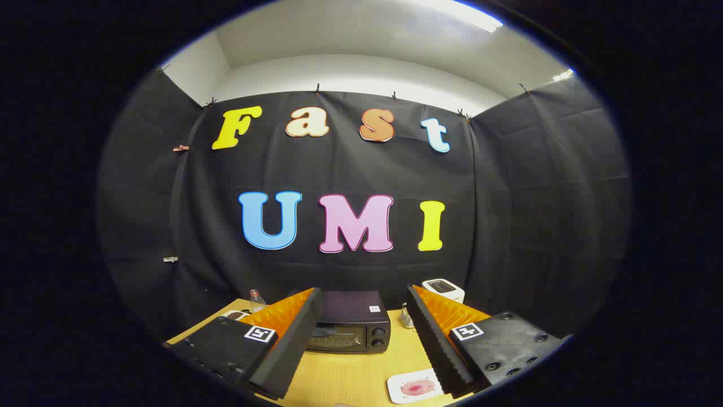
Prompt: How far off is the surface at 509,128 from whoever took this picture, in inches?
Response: 28.0 in

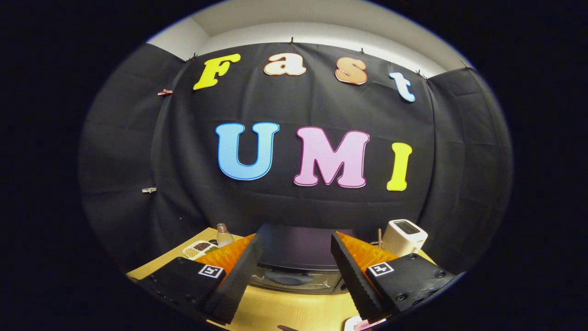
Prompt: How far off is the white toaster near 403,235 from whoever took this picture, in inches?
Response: 17.4 in

